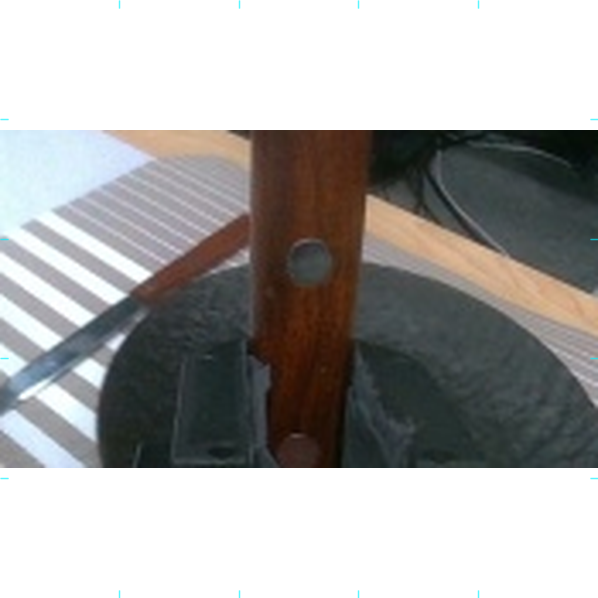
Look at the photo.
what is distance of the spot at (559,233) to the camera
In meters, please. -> 1.715
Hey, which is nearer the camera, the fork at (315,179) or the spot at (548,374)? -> fork at (315,179)
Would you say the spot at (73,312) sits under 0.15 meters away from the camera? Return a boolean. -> False
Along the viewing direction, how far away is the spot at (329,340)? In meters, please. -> 0.086
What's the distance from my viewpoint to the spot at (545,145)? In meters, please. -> 2.011
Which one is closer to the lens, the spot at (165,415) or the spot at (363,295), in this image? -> spot at (165,415)
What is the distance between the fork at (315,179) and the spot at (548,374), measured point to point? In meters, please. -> 0.286
